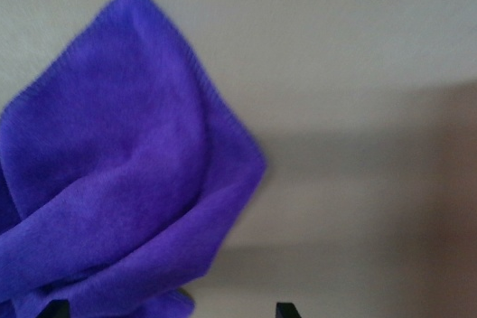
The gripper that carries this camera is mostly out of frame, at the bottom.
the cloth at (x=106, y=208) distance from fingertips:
71mm
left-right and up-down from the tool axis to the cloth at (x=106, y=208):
left by 42mm and up by 41mm
